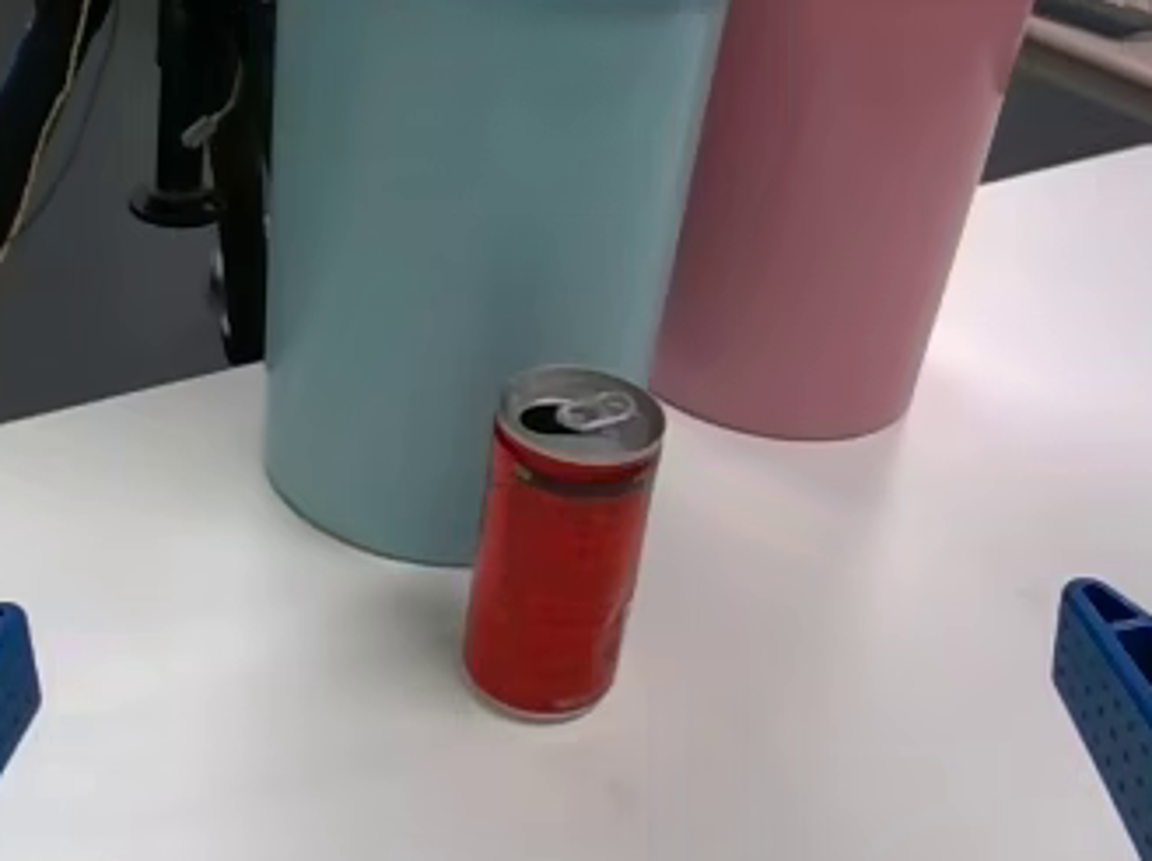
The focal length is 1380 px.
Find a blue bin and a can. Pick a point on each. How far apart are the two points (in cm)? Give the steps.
Blue bin: pixel (474, 204), depth ≈ 43.8 cm
Can: pixel (558, 540), depth ≈ 40.8 cm
Difference across the image ≈ 10.4 cm
Depth difference = 43.8 - 40.8 = 3.0 cm
Straight-line distance = sqrt(difference across the image^2 + depth difference^2) = sqrt(10.4^2 + 3.0^2) = 10.8 cm
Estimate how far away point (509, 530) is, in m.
0.415
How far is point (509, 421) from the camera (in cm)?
41.3
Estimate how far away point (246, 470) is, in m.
0.545
